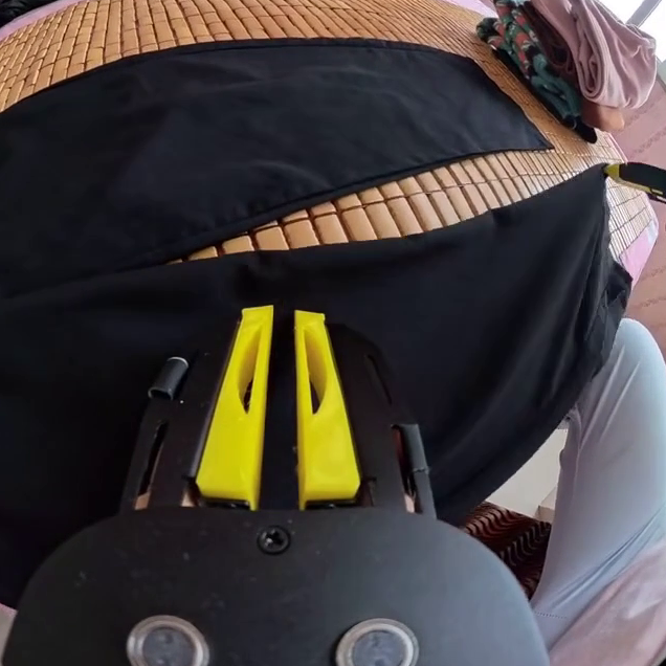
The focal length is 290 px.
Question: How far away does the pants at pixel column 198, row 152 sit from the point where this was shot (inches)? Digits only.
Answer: 8

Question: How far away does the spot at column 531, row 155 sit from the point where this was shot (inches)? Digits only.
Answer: 14

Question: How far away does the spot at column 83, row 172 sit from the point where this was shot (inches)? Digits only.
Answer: 6

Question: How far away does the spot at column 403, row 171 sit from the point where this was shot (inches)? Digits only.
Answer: 10

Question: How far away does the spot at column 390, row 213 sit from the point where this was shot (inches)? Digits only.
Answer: 10

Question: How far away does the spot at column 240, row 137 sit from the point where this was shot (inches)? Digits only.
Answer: 8

